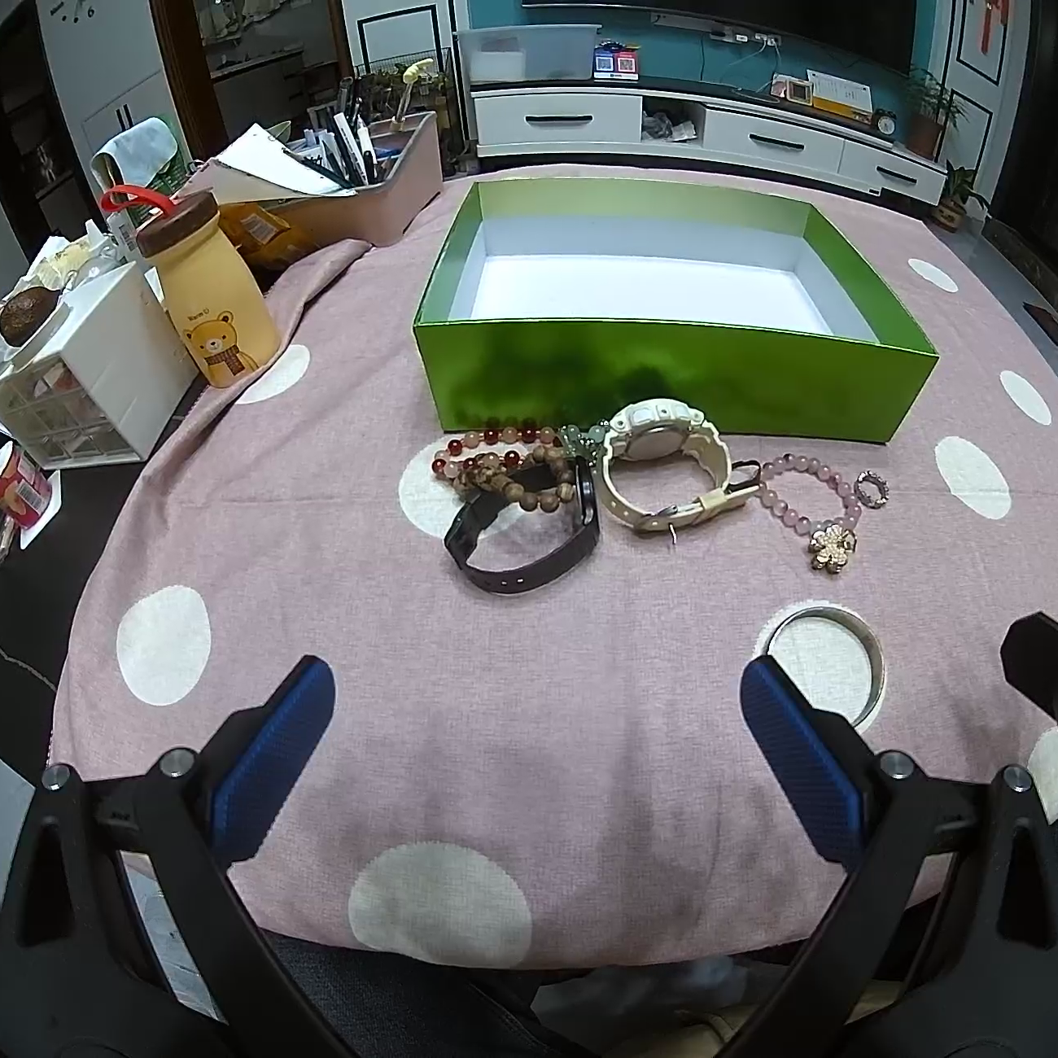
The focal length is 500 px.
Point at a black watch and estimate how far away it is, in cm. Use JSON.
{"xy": [483, 509], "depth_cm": 22.9}
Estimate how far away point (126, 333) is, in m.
0.243
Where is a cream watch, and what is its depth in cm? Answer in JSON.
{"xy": [646, 431], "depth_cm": 22.4}
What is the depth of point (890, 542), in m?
0.218
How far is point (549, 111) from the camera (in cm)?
134.1
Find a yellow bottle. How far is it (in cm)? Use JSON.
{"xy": [220, 317], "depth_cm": 27.3}
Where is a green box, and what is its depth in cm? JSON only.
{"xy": [556, 284], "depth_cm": 34.8}
